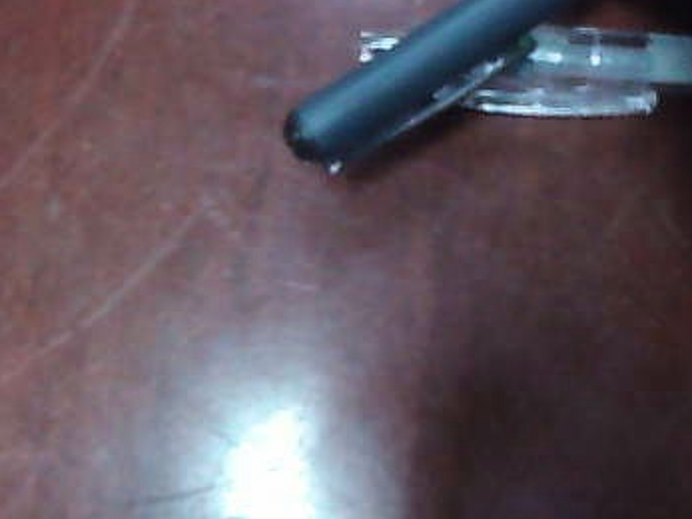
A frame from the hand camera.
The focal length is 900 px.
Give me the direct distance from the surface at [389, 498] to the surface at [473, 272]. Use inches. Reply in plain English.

Just about 1.8 inches.

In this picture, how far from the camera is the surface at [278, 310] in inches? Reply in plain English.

6.8 inches.

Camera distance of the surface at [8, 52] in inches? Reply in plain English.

It's about 7.4 inches away.

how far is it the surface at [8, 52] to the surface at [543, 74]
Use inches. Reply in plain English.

My estimate is 4.1 inches.

